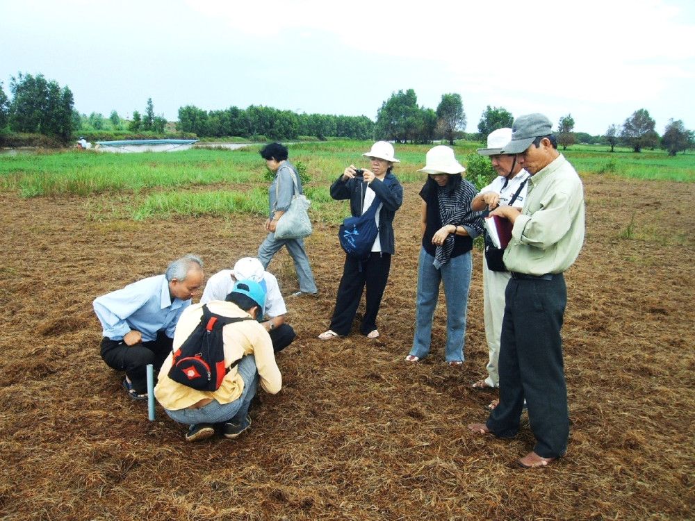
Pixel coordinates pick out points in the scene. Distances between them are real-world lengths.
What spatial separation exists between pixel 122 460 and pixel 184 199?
8103mm

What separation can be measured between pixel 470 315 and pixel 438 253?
5.51ft

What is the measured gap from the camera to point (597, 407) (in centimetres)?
313

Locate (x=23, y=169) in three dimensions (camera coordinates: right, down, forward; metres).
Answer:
(-10.19, -2.88, 15.15)

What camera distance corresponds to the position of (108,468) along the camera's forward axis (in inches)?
95.6

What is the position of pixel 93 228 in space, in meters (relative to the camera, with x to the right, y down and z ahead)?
(-4.29, -0.55, 8.12)

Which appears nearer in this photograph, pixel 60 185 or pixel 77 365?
pixel 77 365

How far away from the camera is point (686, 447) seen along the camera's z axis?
8.93 ft

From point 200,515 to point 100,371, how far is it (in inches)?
71.5

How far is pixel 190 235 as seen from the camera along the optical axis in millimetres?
7898

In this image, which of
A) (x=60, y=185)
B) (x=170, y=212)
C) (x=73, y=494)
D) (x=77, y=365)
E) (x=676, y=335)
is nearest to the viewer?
(x=73, y=494)

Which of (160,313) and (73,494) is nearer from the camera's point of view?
(73,494)

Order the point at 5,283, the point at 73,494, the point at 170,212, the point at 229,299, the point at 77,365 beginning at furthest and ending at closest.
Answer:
the point at 170,212 > the point at 5,283 > the point at 77,365 > the point at 229,299 > the point at 73,494

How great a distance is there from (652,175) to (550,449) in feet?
75.1

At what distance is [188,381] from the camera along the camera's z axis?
240 centimetres

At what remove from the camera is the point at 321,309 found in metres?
4.89

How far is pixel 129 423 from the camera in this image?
2861mm

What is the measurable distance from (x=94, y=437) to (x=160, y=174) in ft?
40.1

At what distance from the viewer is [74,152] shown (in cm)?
2581

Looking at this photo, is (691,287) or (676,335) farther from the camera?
(691,287)

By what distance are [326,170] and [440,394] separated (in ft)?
50.4

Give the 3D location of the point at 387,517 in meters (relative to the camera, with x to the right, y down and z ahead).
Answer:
(0.18, 1.16, 2.17)

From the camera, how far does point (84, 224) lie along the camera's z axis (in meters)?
8.38
